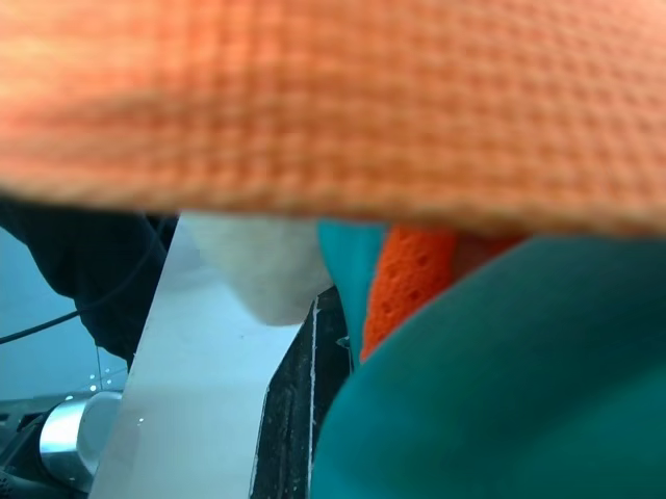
what's the real distance the point at (512, 148) to the point at (95, 431)
Answer: I get 39.9 cm.
Which is further off, the point at (284, 403) or the point at (204, 165)?
Answer: It would be the point at (284, 403).
Please compare the point at (95, 431) and the point at (435, 171) and say which is nearer to the camera.
Answer: Going with the point at (435, 171).
